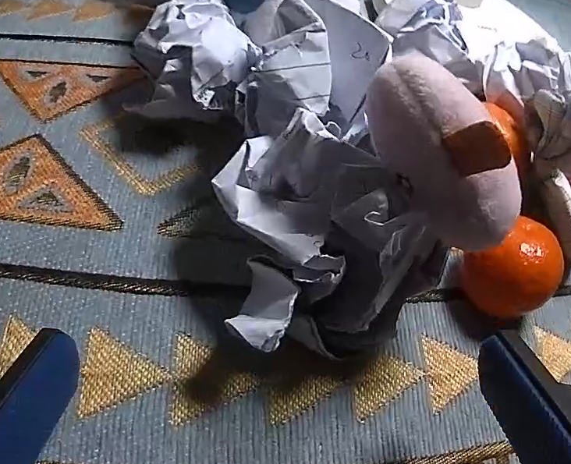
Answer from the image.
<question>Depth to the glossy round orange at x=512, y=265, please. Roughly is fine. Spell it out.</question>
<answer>fifteen centimetres</answer>
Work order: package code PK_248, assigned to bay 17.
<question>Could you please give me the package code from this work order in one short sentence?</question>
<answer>The package code is PK_248.</answer>
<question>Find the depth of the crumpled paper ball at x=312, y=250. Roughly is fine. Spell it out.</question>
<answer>twelve centimetres</answer>
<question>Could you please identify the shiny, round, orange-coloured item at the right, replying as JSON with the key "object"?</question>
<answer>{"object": "orange citrus fruit"}</answer>
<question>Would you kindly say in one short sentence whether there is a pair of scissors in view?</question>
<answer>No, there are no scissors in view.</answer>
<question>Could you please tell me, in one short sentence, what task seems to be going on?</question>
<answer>The gripper seems to be reaching in to pick up or sort items from a cluttered pile.</answer>
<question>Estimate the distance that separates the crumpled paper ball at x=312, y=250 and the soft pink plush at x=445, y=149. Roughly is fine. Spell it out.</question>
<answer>four centimetres</answer>
